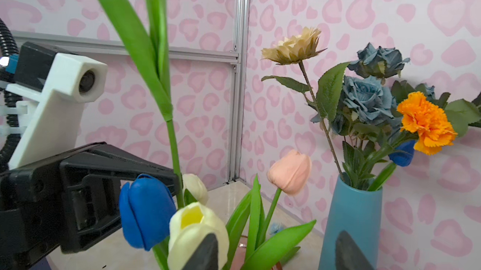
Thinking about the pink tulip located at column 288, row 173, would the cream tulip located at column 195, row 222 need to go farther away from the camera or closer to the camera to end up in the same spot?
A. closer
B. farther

B

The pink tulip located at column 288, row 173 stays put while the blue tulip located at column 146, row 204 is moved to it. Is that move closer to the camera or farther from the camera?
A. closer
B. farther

B

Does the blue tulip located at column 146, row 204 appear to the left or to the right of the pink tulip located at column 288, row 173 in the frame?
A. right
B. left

B

